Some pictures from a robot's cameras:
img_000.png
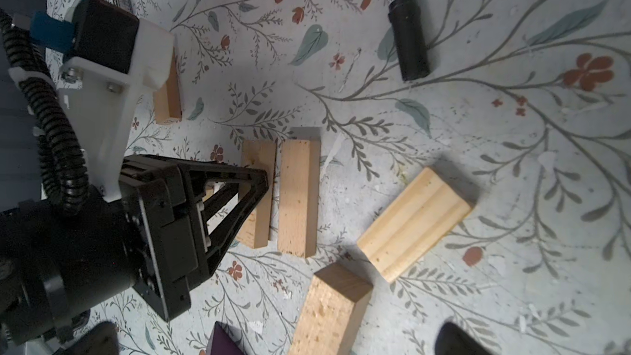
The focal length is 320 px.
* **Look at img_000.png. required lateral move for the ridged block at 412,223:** right
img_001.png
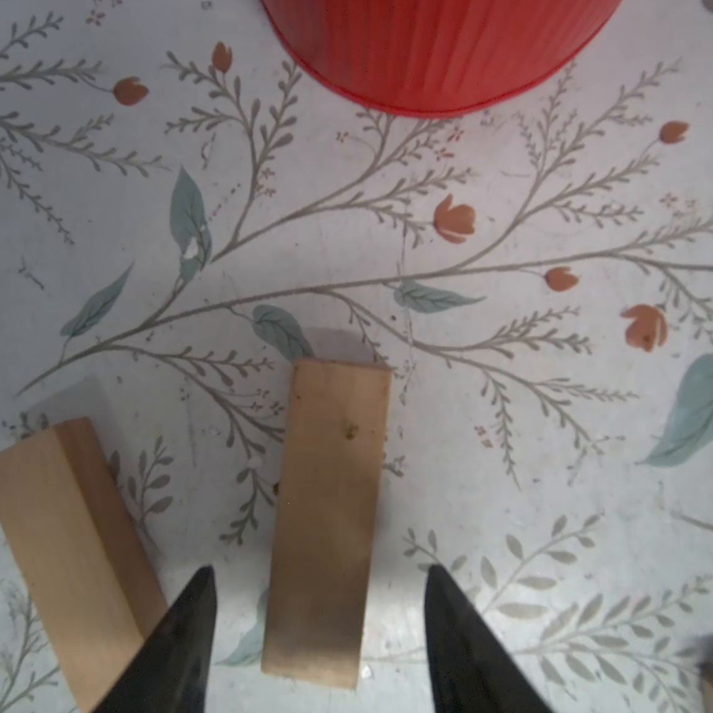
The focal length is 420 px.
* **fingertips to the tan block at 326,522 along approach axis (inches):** 0.6
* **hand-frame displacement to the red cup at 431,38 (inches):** right: 0.9 / up: 4.1 / forward: 1.6
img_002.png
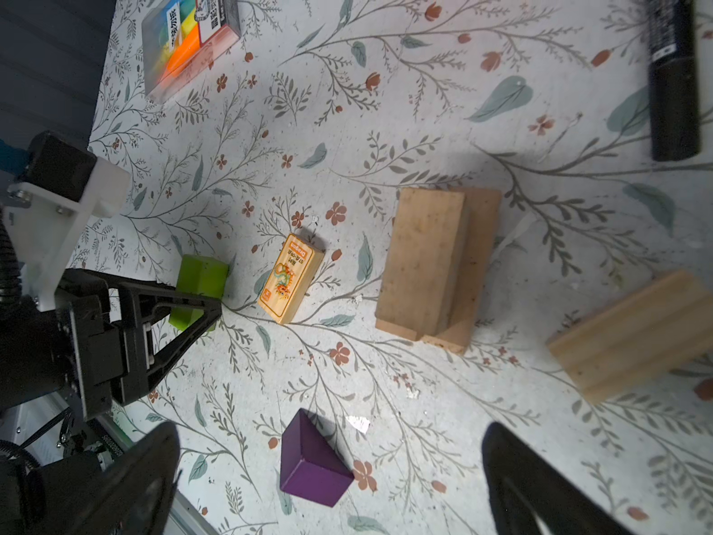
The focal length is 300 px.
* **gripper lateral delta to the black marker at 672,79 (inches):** right: 5.9
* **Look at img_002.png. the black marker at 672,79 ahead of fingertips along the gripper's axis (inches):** 3.5
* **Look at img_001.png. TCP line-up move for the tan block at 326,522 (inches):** right: 0.1 / up: 0.2
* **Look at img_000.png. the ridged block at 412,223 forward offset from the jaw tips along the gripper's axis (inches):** 3.0
